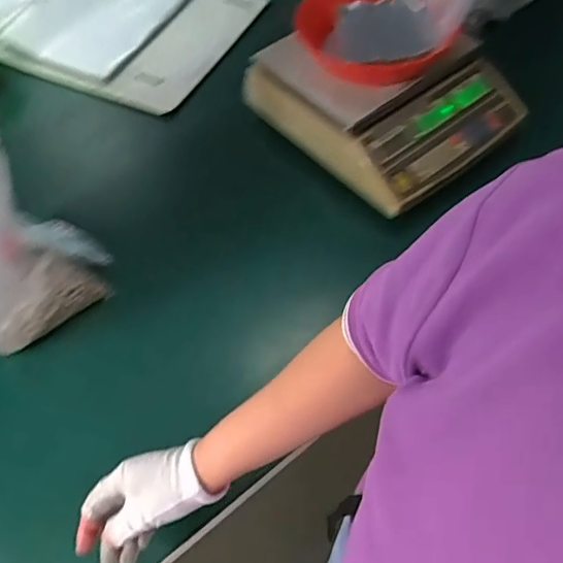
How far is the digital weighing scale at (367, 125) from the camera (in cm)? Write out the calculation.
Edge pixels: (246, 104), (525, 104)
Physical size: about 39.6 cm
Apparent size = 525 - 246 = 279 px
Focal length: about 570 px
Depth = focal length * physical size / apparent size = 570 * 39.6 / 279 = 80.9 cm
